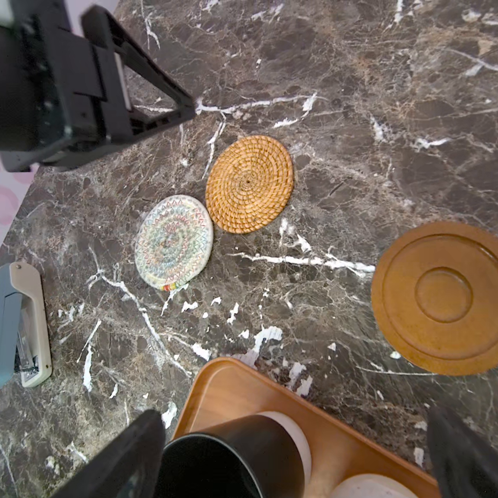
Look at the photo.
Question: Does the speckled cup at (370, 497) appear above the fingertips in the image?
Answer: no

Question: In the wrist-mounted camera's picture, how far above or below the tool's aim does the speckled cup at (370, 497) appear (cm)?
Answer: down: 11.0

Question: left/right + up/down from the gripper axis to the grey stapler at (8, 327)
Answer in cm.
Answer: left: 34.2; down: 13.5

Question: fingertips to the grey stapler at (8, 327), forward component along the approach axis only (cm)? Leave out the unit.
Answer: 21.1

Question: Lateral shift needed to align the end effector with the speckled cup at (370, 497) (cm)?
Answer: right: 4.6

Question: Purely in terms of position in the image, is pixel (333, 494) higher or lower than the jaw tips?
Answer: lower

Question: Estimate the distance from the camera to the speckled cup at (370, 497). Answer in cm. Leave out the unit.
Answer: 17.5

